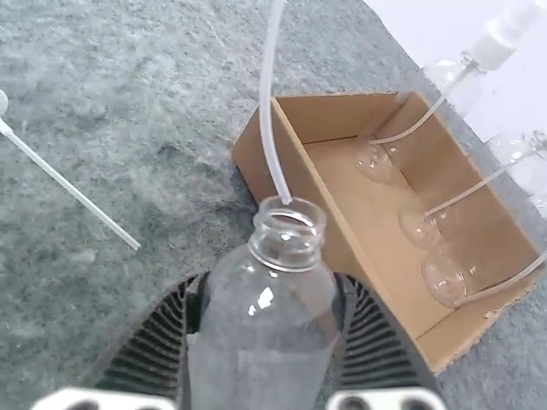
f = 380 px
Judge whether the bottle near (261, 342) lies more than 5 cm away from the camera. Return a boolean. True
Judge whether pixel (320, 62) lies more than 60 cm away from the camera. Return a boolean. False
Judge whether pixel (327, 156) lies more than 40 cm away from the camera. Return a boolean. False
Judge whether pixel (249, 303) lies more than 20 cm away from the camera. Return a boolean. False
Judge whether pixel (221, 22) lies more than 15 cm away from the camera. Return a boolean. True
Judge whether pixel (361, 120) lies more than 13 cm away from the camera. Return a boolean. True
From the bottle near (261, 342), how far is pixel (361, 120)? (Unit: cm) 23.5 cm.
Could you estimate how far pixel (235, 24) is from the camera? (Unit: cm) 33.0 cm.
